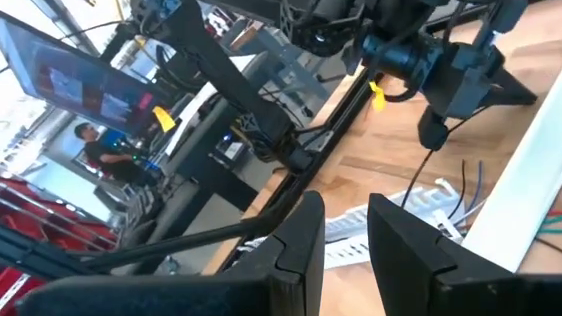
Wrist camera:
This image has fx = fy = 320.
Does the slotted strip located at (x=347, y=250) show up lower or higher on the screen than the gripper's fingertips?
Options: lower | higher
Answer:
lower
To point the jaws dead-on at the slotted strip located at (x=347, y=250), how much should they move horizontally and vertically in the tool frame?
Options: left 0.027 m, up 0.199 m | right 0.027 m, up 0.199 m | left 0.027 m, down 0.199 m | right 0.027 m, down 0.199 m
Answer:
right 0.027 m, down 0.199 m
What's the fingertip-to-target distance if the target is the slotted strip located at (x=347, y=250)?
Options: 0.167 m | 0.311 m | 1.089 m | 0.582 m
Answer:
0.311 m
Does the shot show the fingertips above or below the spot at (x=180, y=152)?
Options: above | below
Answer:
below
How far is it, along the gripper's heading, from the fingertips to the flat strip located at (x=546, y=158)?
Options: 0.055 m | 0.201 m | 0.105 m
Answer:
0.201 m
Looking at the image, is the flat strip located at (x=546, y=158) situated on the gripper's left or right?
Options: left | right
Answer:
right
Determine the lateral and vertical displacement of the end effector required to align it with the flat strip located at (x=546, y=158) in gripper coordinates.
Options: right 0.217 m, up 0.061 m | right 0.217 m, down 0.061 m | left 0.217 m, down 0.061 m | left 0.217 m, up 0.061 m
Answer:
right 0.217 m, down 0.061 m
